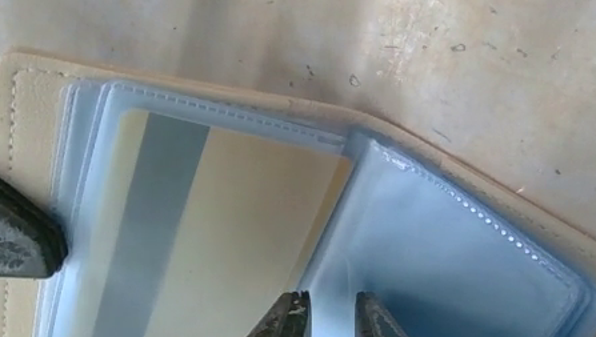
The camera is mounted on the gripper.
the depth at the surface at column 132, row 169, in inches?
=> That's 5.0 inches.
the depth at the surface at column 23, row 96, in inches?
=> That's 4.7 inches.
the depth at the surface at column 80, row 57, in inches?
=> That's 8.7 inches.
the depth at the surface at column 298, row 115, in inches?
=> That's 5.5 inches.
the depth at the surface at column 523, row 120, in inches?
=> That's 4.8 inches.
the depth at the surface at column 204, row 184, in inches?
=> That's 5.2 inches.
